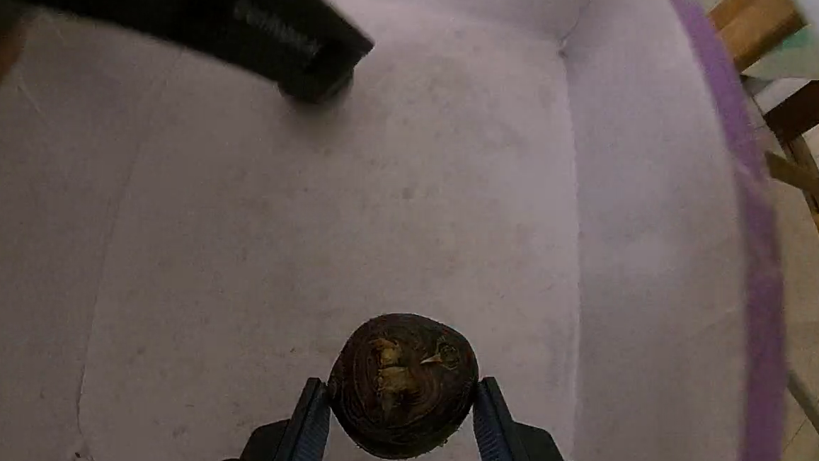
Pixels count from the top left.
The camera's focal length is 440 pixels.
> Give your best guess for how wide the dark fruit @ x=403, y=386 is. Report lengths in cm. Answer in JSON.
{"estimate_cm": 3.9}
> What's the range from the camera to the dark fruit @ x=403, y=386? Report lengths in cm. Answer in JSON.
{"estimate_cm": 11.0}
